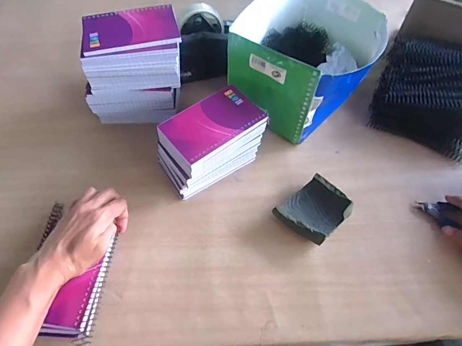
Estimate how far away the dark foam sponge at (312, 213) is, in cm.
45.1
